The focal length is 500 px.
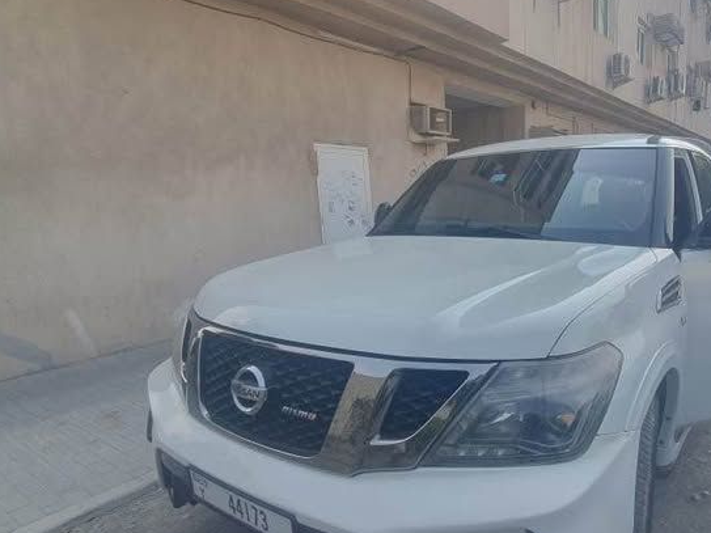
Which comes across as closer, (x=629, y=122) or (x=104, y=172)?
(x=104, y=172)

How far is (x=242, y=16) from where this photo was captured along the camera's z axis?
612cm

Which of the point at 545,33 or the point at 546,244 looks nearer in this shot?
the point at 546,244

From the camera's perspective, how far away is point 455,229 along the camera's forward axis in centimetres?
252

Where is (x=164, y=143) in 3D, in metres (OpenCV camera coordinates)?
(-1.80, -1.19, 5.66)

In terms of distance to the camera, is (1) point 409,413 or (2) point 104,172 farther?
(2) point 104,172

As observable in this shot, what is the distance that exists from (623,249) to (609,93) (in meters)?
11.8

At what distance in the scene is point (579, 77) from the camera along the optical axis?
10.2 m

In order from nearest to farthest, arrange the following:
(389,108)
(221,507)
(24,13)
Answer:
(221,507)
(24,13)
(389,108)

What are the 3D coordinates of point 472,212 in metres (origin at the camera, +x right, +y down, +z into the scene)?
(0.63, -0.27, 2.59)

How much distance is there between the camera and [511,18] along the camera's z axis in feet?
27.5

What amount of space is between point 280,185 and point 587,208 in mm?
4774

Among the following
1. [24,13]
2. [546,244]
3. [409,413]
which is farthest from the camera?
[24,13]

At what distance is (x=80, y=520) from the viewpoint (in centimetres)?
278

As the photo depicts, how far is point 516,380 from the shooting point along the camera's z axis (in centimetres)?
126

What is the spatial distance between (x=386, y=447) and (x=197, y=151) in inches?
201

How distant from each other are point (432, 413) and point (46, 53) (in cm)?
506

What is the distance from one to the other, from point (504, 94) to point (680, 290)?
360 inches

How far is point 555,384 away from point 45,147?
5034 millimetres

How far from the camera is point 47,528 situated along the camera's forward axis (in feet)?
8.89

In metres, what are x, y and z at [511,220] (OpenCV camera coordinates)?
(0.78, -0.22, 2.38)

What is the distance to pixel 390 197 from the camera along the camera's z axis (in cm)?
791

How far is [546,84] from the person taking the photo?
1010 centimetres
